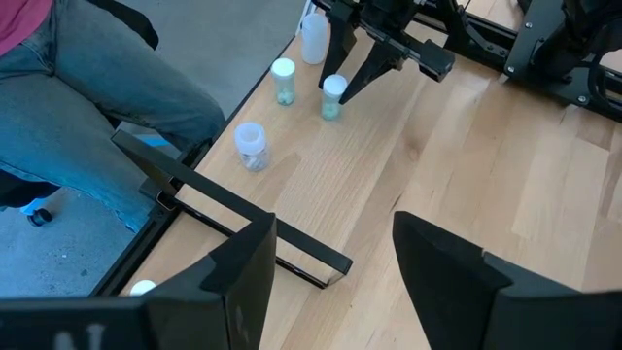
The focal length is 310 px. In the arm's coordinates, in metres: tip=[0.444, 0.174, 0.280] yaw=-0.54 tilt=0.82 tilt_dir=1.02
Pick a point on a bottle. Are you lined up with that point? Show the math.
Bottle: at (251, 144)
Where the gripper would land if it went straight down: (318, 297)
Offset right in the image ~ -0.071 m
Offset up in the image ~ 0.137 m
Image right, in the arm's axes = (cos(yaw), sin(yaw)) = (cos(-0.54), sin(-0.54)) = (0.858, -0.514)
Image up, in the arm's axes = (-sin(yaw), cos(yaw)) = (0.514, 0.858)
Move = offset right * image right + offset up * image up = -0.071 * (0.858, -0.514) + 0.137 * (0.514, 0.858) = (0.010, 0.154) m
New position = tip + move = (0.444, 0.174) + (0.010, 0.154) = (0.454, 0.328) m
Length of the move = sqrt(0.010**2 + 0.154**2) = 0.154 m
Lined up (within 0.02 m)? 0.154 >= 0.02, so no
